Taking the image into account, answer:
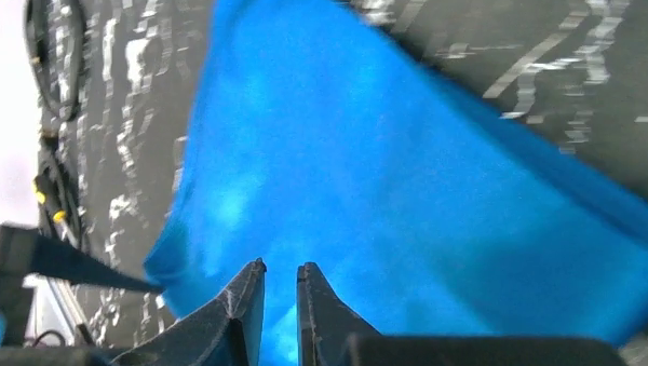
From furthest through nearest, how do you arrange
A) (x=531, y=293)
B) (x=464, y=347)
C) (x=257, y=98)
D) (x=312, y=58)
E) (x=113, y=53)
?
(x=113, y=53) → (x=257, y=98) → (x=312, y=58) → (x=531, y=293) → (x=464, y=347)

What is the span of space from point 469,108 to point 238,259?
0.175m

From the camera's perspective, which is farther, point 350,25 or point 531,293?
point 350,25

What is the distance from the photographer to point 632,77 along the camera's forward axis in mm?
137

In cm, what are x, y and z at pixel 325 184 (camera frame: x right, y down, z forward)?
(0.0, 0.1, 22.5)

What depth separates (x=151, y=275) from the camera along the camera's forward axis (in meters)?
0.348

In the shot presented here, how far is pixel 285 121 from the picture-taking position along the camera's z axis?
236 millimetres

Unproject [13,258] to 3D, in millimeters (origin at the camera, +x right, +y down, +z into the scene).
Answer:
(-149, 36, 214)

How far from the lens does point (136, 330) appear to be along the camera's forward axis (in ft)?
1.437

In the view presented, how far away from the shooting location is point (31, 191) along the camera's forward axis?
0.640 m

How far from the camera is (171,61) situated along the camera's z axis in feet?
1.053

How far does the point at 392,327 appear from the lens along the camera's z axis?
207 millimetres

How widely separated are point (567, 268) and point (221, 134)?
7.58 inches

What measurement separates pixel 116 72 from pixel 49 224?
12.80 inches

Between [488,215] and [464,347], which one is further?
[488,215]

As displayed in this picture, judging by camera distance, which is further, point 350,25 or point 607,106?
point 350,25

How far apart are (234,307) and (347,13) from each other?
13.8cm

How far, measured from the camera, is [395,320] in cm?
20.5

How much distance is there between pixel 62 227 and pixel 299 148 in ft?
1.454

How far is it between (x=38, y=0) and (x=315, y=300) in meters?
0.541

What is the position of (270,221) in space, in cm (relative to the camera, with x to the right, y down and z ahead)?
(-3.0, 2.2, 25.9)

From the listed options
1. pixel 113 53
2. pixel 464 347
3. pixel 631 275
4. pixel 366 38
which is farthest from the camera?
pixel 113 53

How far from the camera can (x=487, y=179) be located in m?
0.165
